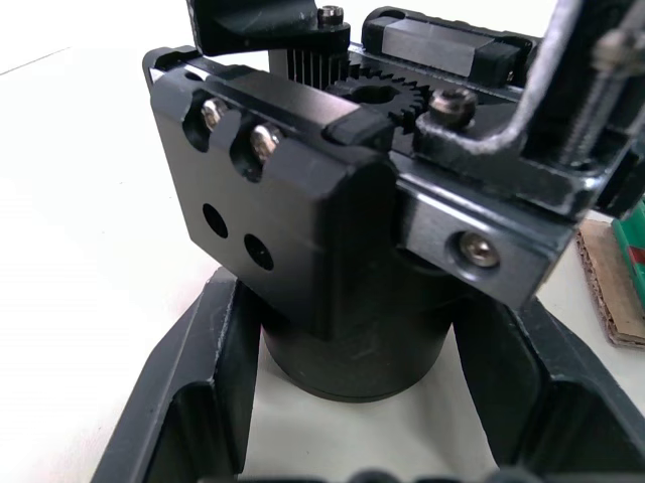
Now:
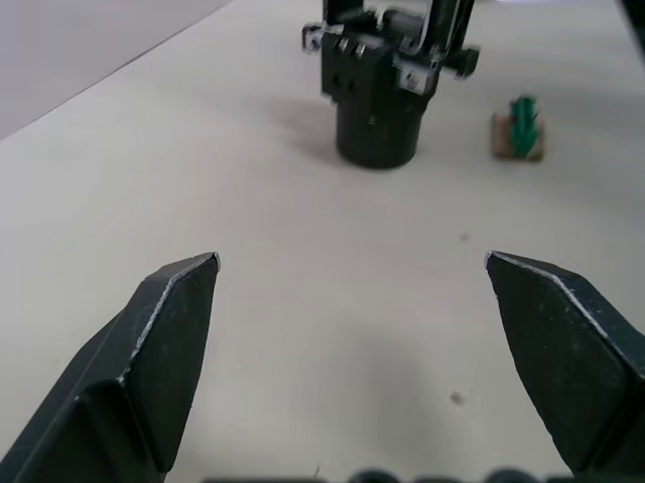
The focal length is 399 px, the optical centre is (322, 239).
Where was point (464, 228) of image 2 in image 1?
out of view
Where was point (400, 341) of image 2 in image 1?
out of view
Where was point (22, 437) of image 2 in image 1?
on the gripper
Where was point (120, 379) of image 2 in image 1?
on the gripper
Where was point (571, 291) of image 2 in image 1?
on the gripper
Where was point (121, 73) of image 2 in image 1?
out of view
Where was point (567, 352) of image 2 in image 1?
on the gripper
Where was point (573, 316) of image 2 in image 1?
on the gripper
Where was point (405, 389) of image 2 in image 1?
out of view
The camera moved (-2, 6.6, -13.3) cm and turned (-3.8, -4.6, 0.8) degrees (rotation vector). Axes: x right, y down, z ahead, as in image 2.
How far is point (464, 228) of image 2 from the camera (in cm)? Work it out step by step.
Match in image 1: out of view, so can't triangulate
Depth by eye ≈ 18.7 cm
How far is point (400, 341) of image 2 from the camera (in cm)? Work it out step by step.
Match in image 1: out of view, so can't triangulate
Depth by eye ≈ 14.2 cm
